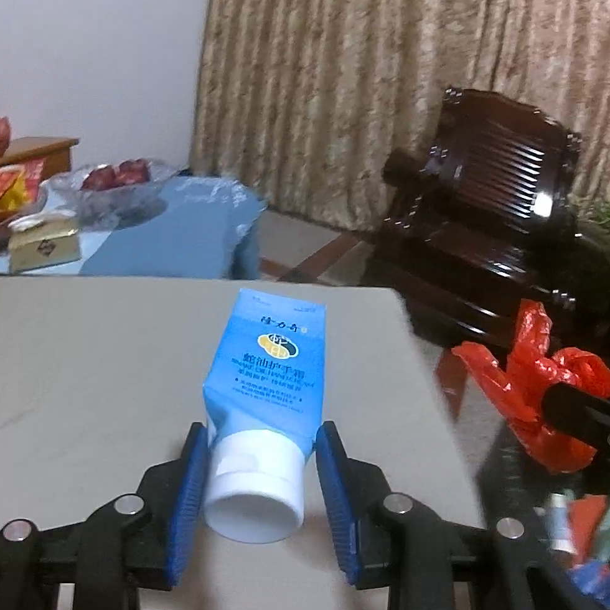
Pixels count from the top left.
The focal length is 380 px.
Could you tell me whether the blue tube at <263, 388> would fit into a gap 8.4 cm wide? yes
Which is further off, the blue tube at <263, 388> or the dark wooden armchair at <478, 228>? dark wooden armchair
